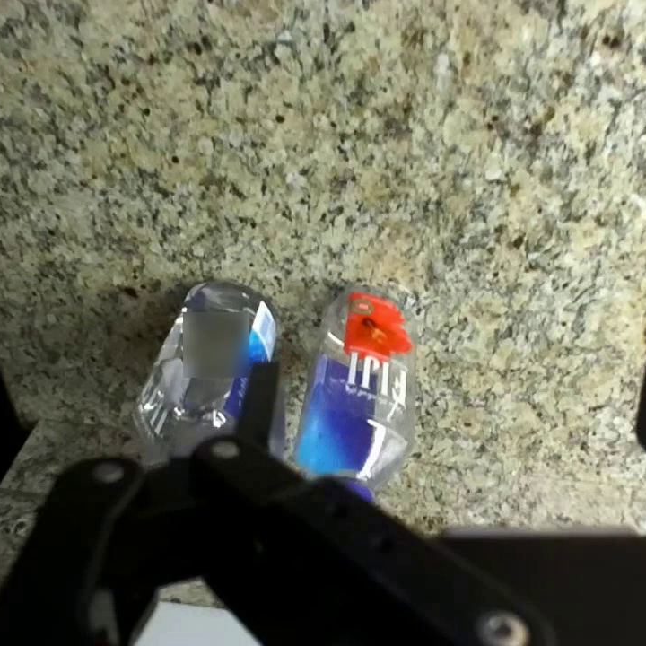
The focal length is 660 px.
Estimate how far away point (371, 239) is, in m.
0.439
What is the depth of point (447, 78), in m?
0.368
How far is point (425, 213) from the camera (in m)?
0.423
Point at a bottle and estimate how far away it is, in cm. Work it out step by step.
Location: (357, 423)
Opposite edges: (308, 379), (413, 403)
Size in pixels = sqrt((413 - 308)**2 + (403 - 379)**2) = 108 px
Physical size ~ 6.8 cm
Distance from the camera = focal length * physical size / size in pixels = 660 * 6.8 / 108 = 41.6 cm
